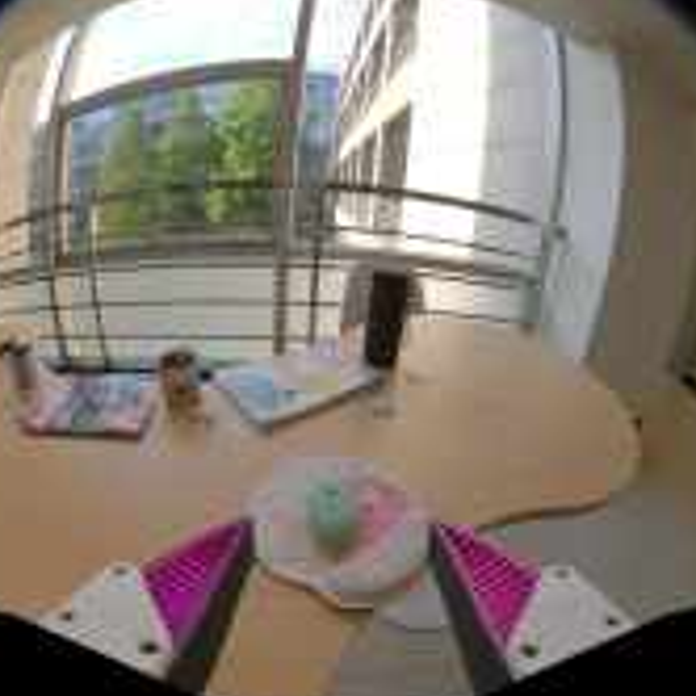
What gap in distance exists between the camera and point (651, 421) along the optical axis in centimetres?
190.0

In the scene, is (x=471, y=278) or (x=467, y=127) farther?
(x=467, y=127)

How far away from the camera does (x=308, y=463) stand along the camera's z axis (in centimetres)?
50.5

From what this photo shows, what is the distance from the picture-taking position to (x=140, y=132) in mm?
1504

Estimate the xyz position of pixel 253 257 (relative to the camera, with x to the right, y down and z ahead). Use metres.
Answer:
(-0.494, -0.487, 1.869)

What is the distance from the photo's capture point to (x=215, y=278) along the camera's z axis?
186.8 centimetres

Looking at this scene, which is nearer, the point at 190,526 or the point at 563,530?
the point at 190,526

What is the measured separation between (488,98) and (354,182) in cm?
186.9

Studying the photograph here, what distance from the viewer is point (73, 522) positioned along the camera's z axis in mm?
336

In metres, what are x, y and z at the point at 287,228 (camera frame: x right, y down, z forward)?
(-0.305, -0.617, 1.797)

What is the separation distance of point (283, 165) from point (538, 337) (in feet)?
5.86

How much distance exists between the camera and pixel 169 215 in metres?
1.72

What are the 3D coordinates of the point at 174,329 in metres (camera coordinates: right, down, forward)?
(-0.994, -0.129, 1.945)

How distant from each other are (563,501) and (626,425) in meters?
0.40

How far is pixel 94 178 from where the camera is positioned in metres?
1.57

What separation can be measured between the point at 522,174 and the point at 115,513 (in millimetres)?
2773

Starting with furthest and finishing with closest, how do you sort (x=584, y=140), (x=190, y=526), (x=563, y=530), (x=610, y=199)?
(x=584, y=140)
(x=610, y=199)
(x=563, y=530)
(x=190, y=526)

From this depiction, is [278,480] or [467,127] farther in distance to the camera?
[467,127]

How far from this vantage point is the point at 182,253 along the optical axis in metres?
1.82

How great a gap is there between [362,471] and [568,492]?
340 mm

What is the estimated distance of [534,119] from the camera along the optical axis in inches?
74.57

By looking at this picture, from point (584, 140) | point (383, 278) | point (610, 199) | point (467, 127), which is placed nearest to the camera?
point (383, 278)

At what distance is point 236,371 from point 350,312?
83.3 centimetres
